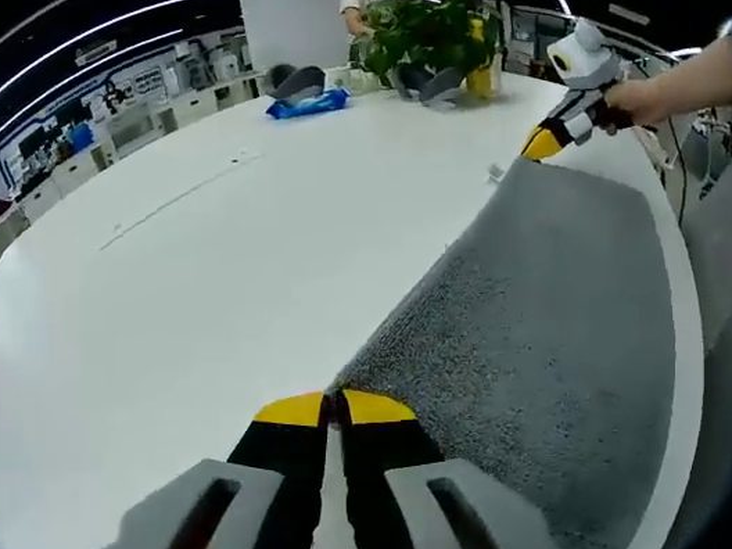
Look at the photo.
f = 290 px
Give the depth of the potted plant located at x=423, y=39 relative to the camera. Use meters. Round it. Answer: about 0.48 m
Give the depth of the grey towel located at x=528, y=316 relative to the camera. Use meters. Round it. Answer: about 0.14 m
Give the depth of the white table located at x=192, y=283 relative to the camera. Use meters. Round it. Answer: about 0.20 m
Give the depth of the spot at pixel x=302, y=17 relative to the camera. Use meters. Round it. Answer: about 2.20 m
Give the depth of the spot at pixel x=275, y=20 relative to the camera. Use meters. Round it. Answer: about 2.24 m
Give the depth of the blue pack located at x=301, y=103 relative to the camera. Use meters. Round it. Answer: about 0.53 m
